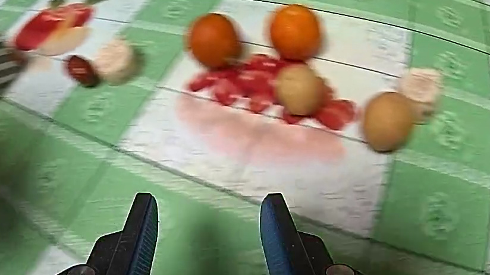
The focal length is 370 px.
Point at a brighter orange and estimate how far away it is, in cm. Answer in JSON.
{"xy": [294, 27], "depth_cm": 19.2}
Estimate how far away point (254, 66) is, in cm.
21.2
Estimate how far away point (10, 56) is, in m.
0.244
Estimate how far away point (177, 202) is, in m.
0.168
